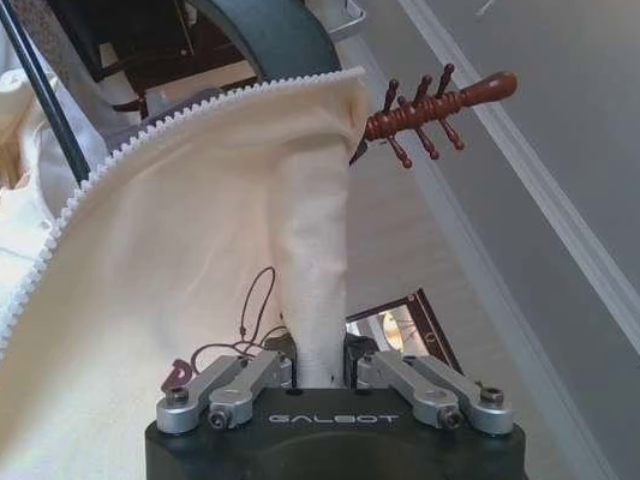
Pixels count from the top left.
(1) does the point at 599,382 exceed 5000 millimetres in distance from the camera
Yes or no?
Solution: no
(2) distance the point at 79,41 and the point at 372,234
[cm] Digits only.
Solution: 262.0
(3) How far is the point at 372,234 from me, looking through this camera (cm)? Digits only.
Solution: 396.3
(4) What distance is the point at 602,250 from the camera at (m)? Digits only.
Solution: 2.686
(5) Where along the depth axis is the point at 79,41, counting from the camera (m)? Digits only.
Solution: 3.163
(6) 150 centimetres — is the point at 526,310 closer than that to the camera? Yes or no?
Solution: no
